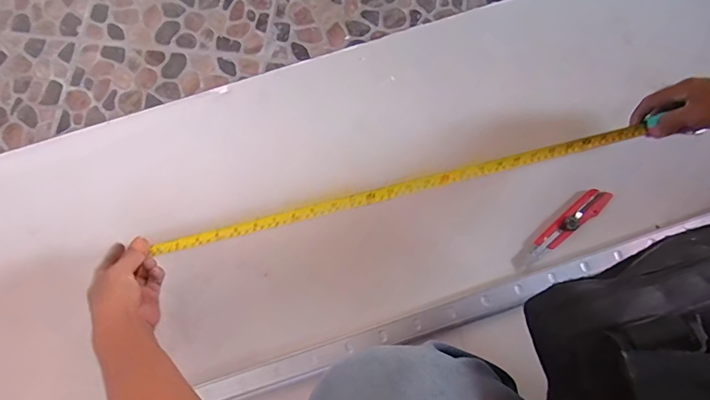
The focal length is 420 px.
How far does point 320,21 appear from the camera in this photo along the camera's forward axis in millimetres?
726

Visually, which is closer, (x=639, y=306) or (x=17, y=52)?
(x=639, y=306)

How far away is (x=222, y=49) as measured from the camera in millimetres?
719

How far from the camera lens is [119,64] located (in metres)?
0.72

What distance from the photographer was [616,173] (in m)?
0.61

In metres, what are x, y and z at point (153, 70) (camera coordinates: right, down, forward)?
(-0.340, -0.218, 0.711)

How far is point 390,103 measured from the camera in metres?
0.70

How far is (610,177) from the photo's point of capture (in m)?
0.62

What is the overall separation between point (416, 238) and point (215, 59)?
0.45 m

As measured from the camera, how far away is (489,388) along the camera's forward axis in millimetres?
227

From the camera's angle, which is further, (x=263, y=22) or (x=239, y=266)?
(x=263, y=22)

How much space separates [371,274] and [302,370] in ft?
0.54

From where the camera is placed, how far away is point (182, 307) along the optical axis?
632 mm

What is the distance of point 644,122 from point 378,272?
419mm

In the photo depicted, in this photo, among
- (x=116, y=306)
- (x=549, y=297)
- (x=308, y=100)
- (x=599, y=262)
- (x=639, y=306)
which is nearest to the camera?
(x=639, y=306)

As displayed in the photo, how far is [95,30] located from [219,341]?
569 mm

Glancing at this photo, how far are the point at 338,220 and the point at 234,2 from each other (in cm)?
43.1

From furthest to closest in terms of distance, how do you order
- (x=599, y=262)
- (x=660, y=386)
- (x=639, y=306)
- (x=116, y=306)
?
(x=599, y=262)
(x=116, y=306)
(x=639, y=306)
(x=660, y=386)

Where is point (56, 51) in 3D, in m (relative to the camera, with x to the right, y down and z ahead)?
(-0.511, -0.253, 0.722)

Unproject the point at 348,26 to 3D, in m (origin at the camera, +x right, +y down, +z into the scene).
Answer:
(-0.010, -0.295, 0.717)

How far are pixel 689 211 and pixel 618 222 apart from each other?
0.286 ft

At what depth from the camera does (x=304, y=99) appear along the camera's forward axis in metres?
0.69

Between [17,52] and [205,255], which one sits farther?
[17,52]
